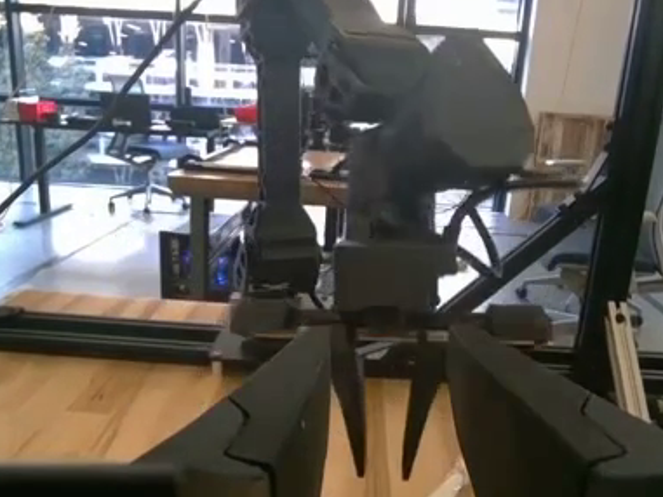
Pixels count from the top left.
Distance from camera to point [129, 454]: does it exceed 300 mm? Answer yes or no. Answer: yes
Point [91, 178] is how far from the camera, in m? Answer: approx. 4.617 m
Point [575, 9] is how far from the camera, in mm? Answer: approx. 3723 mm
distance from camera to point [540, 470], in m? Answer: approx. 0.068 m
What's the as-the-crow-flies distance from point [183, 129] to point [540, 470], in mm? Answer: approx. 3966 mm
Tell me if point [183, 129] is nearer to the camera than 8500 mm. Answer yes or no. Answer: yes
